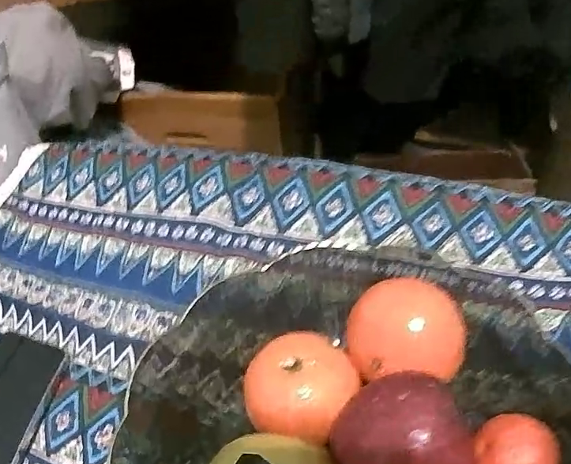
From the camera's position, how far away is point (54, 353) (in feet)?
1.045

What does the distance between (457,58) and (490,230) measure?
377 millimetres

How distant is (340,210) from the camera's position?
0.360 metres

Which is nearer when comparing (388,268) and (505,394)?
(505,394)

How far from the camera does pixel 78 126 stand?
0.745 m

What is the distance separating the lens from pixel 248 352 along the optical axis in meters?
0.300

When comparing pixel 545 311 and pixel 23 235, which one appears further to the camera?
pixel 23 235

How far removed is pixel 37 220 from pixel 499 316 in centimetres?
40.0

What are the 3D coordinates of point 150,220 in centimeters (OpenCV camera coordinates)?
(-11.3, -1.3, 39.5)

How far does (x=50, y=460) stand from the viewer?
267 millimetres

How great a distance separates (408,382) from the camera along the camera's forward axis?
0.198 metres

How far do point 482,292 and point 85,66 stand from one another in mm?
702

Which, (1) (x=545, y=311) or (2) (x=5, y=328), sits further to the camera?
(2) (x=5, y=328)

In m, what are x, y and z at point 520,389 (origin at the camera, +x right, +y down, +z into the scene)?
(0.126, 0.084, 0.230)

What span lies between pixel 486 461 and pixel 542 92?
589 mm

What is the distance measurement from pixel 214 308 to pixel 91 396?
109 millimetres

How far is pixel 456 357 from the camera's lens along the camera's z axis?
0.235 meters

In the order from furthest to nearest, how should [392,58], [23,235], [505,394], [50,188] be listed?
[392,58] > [50,188] > [23,235] > [505,394]

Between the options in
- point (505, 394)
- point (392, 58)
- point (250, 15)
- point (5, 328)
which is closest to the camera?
point (505, 394)

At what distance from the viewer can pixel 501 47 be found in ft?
1.861

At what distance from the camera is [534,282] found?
0.299 m

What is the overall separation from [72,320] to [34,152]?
234 millimetres

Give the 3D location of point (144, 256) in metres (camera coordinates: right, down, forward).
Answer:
(-0.112, 0.015, 0.373)
